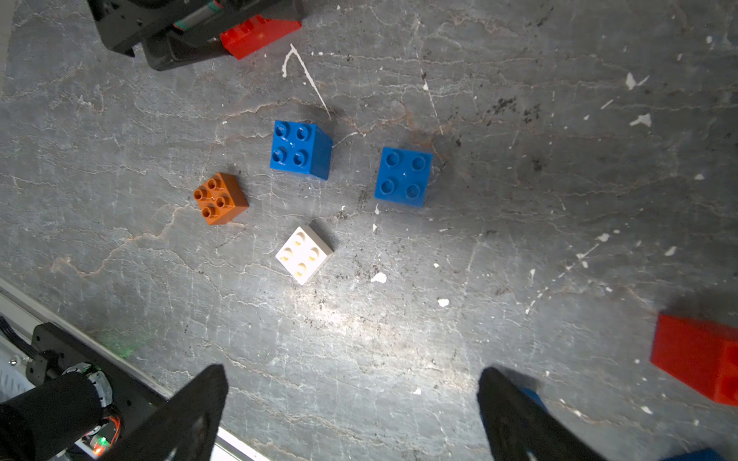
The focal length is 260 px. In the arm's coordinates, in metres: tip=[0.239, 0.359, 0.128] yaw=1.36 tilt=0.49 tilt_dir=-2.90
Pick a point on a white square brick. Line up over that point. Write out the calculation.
White square brick: pixel (303, 255)
Where the gripper would land: (390, 295)
Offset right in the picture ~ -0.066 m
Offset up in the picture ~ 0.030 m
Picture right, in the arm's axes = (cos(yaw), sin(yaw)) = (cos(1.36), sin(1.36)) = (0.209, 0.978)
Picture up, in the arm's axes = (-sin(yaw), cos(yaw)) = (-0.978, 0.209)
Move = offset right * picture right + offset up * picture up = -0.066 * (0.209, 0.978) + 0.030 * (-0.978, 0.209) = (-0.043, -0.058) m
New position = tip + move = (0.239, 0.359) + (-0.043, -0.058) = (0.196, 0.301) m
Length of the move = sqrt((-0.043)**2 + (-0.058)**2) = 0.072 m
Already lined up (within 0.02 m)? 0.072 >= 0.02, so no
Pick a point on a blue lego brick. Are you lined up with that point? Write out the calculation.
Blue lego brick: pixel (301, 143)
Where the gripper would land: (390, 295)
Offset right in the picture ~ -0.057 m
Offset up in the picture ~ 0.104 m
Picture right, in the arm's axes = (cos(yaw), sin(yaw)) = (cos(1.36), sin(1.36)) = (0.209, 0.978)
Picture up, in the arm's axes = (-sin(yaw), cos(yaw)) = (-0.978, 0.209)
Move = offset right * picture right + offset up * picture up = -0.057 * (0.209, 0.978) + 0.104 * (-0.978, 0.209) = (-0.114, -0.034) m
New position = tip + move = (0.239, 0.359) + (-0.114, -0.034) = (0.125, 0.325) m
Length of the move = sqrt((-0.114)**2 + (-0.034)**2) = 0.119 m
Lined up (within 0.02 m)? 0.119 >= 0.02, so no
